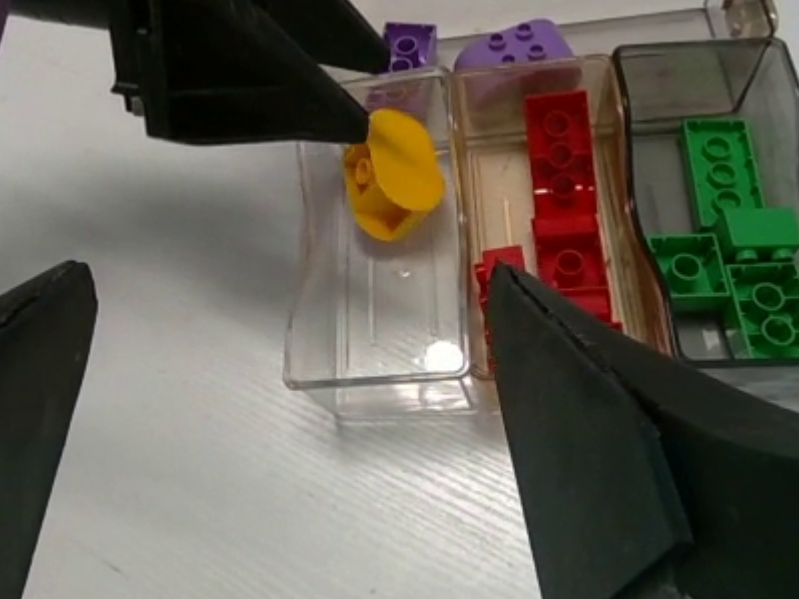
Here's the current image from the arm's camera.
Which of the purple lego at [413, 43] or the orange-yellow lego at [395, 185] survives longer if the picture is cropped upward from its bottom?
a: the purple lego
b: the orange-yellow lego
a: the purple lego
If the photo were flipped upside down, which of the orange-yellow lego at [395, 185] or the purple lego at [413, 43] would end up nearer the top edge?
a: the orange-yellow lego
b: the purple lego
a: the orange-yellow lego
